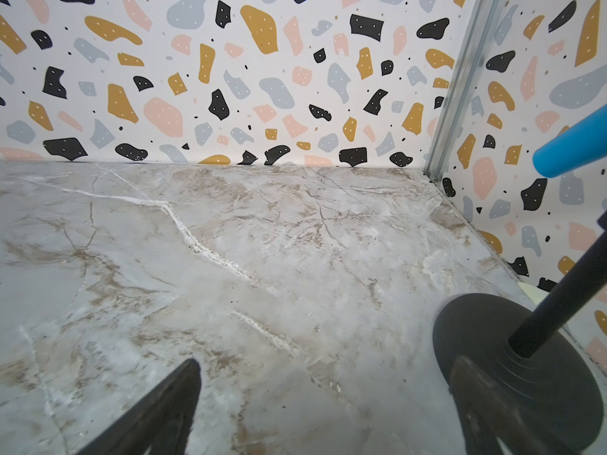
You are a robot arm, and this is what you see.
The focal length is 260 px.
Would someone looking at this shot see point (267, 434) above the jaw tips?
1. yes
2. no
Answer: 2
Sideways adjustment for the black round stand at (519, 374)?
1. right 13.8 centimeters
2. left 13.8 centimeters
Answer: 1
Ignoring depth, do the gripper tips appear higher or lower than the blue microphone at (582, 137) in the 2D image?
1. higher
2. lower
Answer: 2
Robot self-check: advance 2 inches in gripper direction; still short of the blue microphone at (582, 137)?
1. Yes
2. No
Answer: 1
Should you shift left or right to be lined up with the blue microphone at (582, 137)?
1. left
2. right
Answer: 2
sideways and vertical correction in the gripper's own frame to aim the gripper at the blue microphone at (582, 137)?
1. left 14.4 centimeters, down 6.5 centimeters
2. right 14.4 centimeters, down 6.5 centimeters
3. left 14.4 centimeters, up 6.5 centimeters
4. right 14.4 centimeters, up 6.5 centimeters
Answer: 4
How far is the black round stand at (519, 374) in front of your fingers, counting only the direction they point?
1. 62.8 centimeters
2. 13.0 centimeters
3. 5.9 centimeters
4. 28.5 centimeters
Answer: 3
